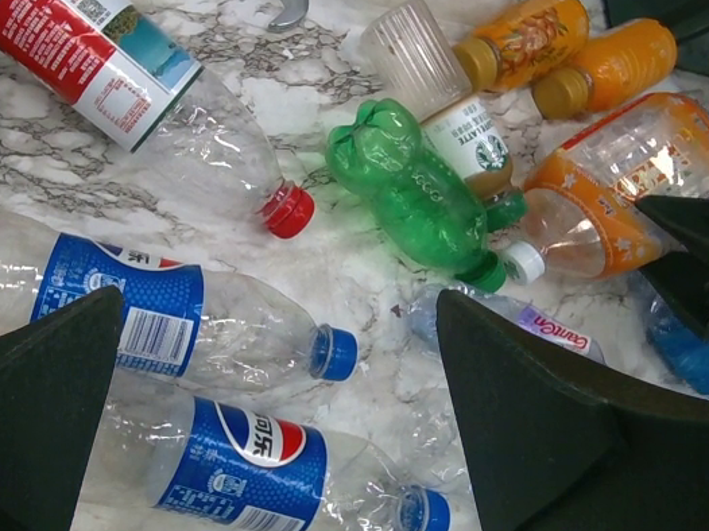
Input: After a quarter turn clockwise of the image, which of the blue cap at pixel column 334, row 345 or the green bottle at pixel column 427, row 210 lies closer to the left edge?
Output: The blue cap
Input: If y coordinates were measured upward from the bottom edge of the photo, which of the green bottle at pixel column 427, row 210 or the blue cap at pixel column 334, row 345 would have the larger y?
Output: The green bottle
